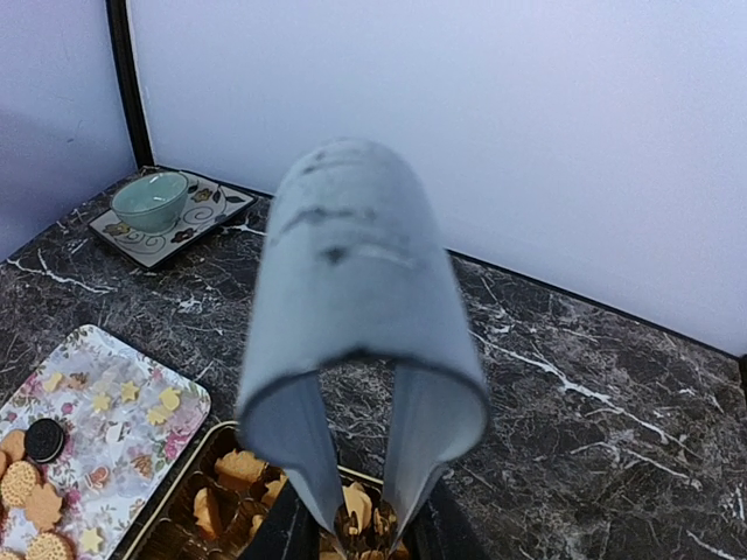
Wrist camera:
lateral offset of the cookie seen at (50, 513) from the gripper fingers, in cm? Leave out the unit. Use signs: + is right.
-26.2
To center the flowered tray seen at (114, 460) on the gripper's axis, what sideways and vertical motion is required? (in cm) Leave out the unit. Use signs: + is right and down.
(-22.2, 18.0)
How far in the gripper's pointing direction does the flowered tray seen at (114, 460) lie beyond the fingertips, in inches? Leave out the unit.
4.9
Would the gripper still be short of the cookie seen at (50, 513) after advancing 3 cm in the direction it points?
Yes
